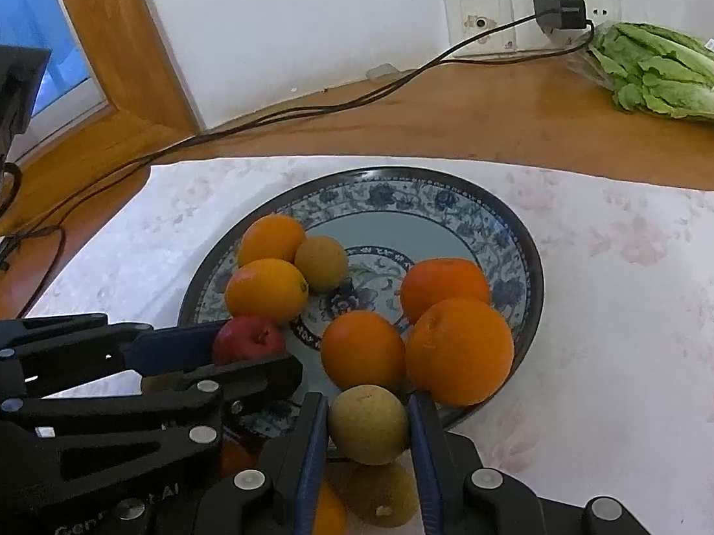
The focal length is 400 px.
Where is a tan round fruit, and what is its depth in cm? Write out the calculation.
Position in the image: (368, 423)
Edge pixels: (365, 384), (371, 465)
Size in pixels = √((371 − 365)² + (465 − 384)²) = 81 px
Actual size ≈ 2.4 cm
Depth = focal length × actual size ÷ size in pixels = 400 × 2.4 ÷ 81 = 11.9 cm
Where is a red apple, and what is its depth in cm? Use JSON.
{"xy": [245, 338], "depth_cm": 15.2}
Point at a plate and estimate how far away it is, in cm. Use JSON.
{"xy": [393, 218], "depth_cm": 22.4}
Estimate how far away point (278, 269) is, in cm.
17.3
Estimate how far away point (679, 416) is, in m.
0.121
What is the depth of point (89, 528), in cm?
5.7
